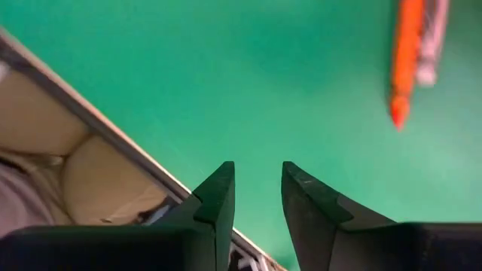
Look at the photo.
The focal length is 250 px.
left/right distance from the fingertips to the orange crayon at column 412, row 10
Report lengths in millimeters. Just the number. Count right as positive.
67
How far forward, along the gripper's axis, is the orange crayon at column 412, row 10 from the tips of the jaws in millimeters? Just the number.
25
